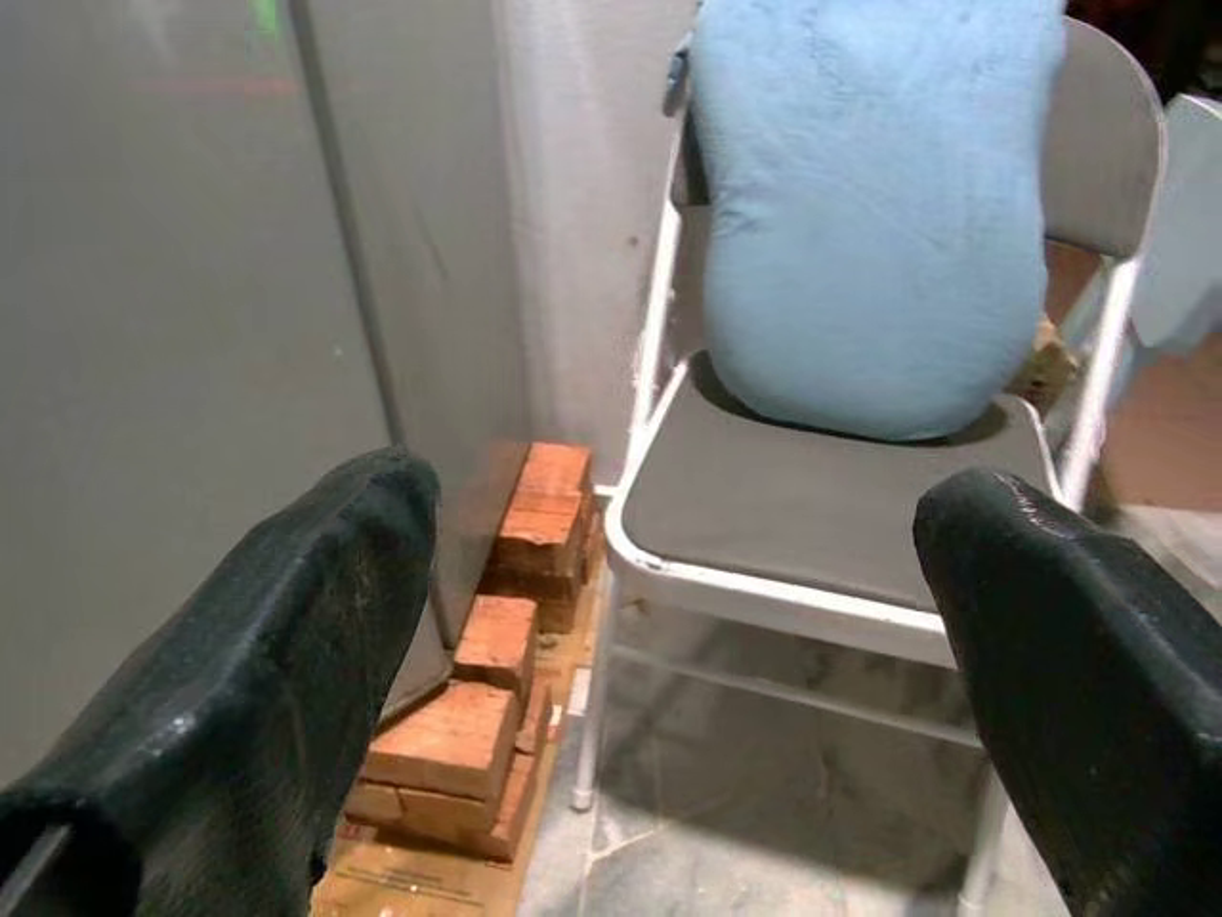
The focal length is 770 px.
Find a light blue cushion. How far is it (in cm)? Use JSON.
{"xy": [871, 128], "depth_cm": 67.1}
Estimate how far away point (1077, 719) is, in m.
0.070
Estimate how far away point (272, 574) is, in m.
0.068
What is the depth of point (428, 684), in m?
0.777
